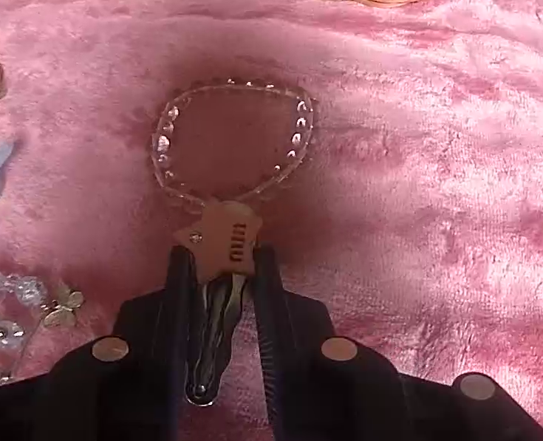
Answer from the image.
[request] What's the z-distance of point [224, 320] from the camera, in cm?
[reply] 11.7 centimeters
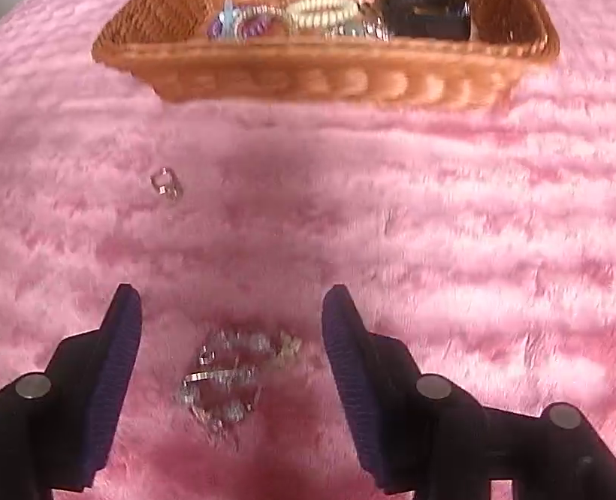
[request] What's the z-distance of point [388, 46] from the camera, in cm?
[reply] 21.7 centimeters
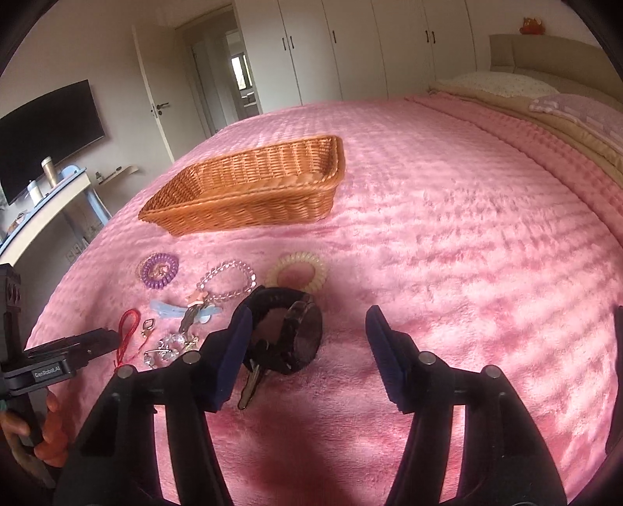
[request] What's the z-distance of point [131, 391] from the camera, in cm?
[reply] 5.2 centimeters
